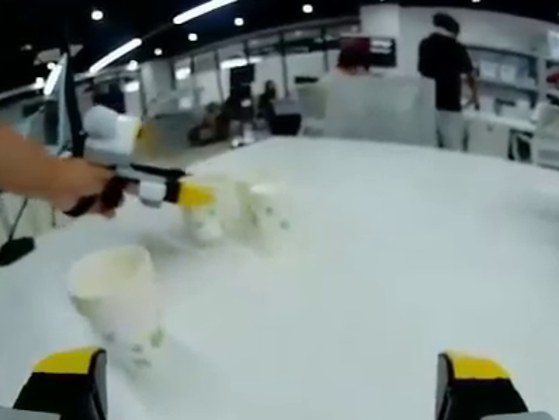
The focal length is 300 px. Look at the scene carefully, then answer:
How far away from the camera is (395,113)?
3.326 feet

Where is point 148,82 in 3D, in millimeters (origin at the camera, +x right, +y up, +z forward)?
(-2559, 2566, 5094)

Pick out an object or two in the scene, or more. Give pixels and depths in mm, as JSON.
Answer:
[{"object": "lone cup", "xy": [118, 301], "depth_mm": 175}]

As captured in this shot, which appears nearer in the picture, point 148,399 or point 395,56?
point 148,399

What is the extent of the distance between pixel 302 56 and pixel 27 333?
233.84 inches

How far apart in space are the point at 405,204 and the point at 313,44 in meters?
5.566

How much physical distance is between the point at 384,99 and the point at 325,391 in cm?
106.6

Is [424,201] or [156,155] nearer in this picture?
[424,201]

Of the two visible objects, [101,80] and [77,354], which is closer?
[77,354]

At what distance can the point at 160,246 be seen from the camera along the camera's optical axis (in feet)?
1.416

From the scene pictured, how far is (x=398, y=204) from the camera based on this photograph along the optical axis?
514 millimetres

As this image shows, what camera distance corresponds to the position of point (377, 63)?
265.5 cm

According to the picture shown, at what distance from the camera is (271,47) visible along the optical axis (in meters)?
5.197

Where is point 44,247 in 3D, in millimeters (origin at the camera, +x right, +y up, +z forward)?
(-470, -71, 455)

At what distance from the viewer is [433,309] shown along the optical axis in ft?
0.855

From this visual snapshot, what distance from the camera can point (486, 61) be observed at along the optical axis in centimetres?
338.3

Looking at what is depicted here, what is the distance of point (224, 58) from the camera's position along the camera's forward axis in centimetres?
523.1

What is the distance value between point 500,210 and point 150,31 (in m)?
5.799
